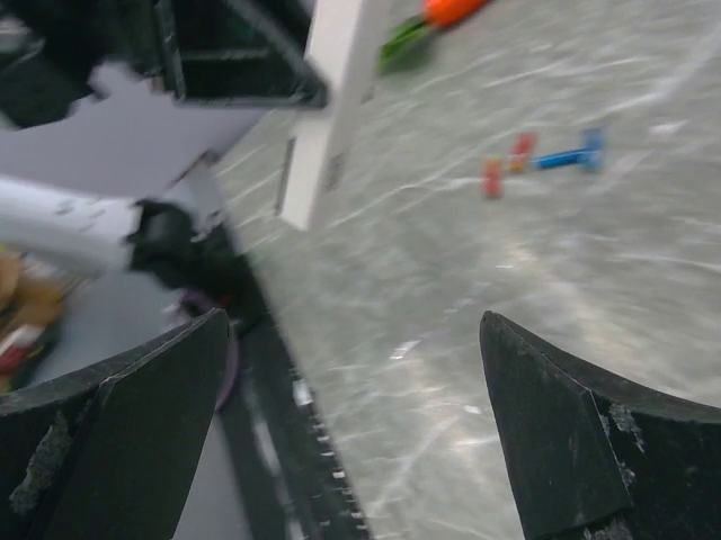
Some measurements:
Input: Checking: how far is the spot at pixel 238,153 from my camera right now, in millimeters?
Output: About 737 millimeters from the camera.
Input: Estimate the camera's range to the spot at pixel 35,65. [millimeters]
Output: About 275 millimeters from the camera.
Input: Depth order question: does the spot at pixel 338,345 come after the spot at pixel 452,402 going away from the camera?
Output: Yes.
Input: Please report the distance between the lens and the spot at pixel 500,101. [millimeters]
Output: Somewhere near 491 millimeters.
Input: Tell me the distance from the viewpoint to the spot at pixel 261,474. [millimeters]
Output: 452 millimeters or so.
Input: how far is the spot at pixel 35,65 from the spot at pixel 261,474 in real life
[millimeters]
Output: 395 millimeters
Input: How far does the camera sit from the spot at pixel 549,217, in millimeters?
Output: Its depth is about 407 millimeters.
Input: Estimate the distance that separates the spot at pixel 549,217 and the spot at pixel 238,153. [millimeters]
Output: Roughly 526 millimeters in a straight line.
